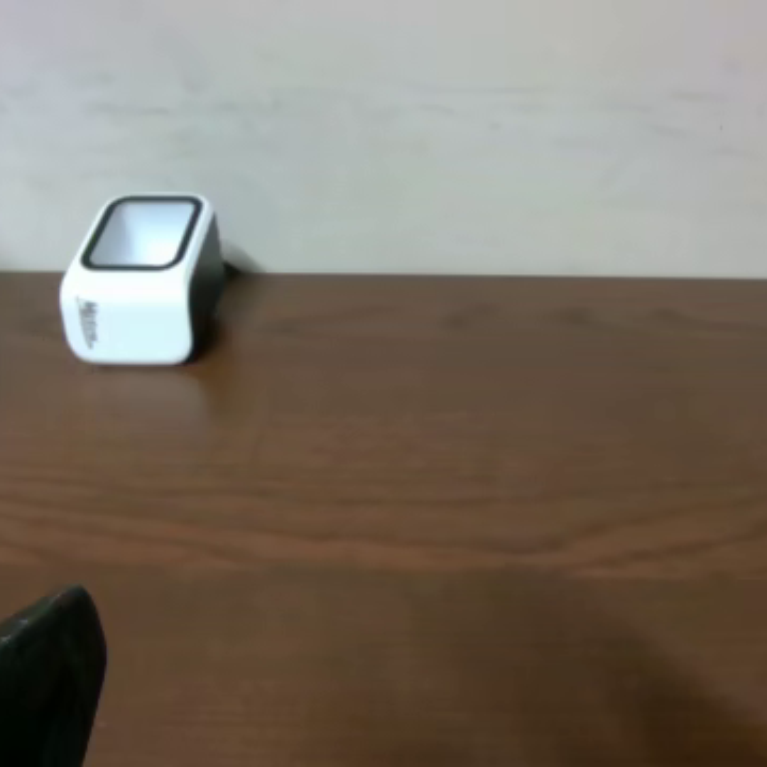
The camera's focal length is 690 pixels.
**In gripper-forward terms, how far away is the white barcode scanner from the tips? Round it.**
approximately 0.36 meters

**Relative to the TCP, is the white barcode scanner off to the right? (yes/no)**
no

